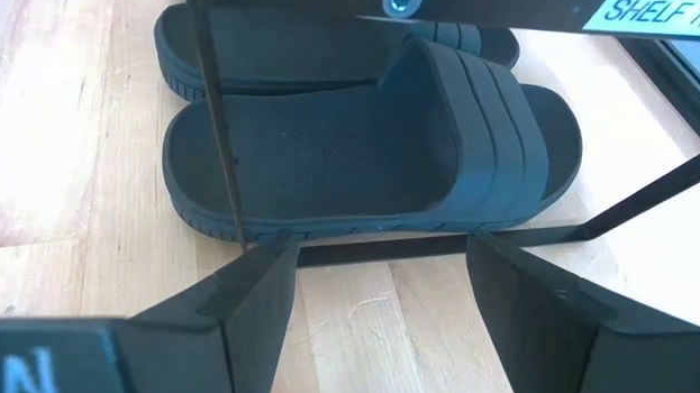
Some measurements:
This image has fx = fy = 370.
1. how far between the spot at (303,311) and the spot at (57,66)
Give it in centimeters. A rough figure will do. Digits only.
21
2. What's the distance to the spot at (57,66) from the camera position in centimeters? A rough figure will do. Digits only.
22
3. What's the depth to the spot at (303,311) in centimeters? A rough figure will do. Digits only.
17
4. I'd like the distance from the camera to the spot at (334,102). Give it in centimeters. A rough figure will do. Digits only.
21
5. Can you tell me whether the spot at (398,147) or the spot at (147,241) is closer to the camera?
spot at (147,241)
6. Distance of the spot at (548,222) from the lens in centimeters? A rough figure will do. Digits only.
23
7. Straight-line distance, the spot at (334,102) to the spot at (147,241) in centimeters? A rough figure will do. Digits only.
12
